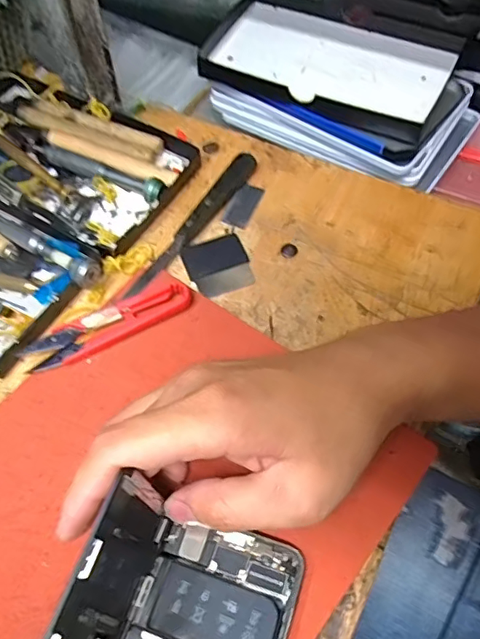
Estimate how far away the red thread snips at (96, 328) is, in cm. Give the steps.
Opposite edges: (23, 360), (186, 285)
Actual size parallel to the image plane ≈ 10.5 cm
Size in pixels = √((186 − 23)² + (360 − 285)²) = 179 px
Focal length ≈ 540 px
Depth = focal length × actual size / size in pixels = 540 × 10.5 / 179 = 31.7 cm
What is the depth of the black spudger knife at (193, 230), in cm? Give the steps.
Opposite edges: (249, 153), (131, 297)
Actual size parallel to the image plane ≈ 12.1 cm
Size in pixels = √((249 − 131)² + (297 − 153)²) = 186 px
Depth = focal length × actual size / size in pixels = 540 × 12.1 / 186 = 35.1 cm
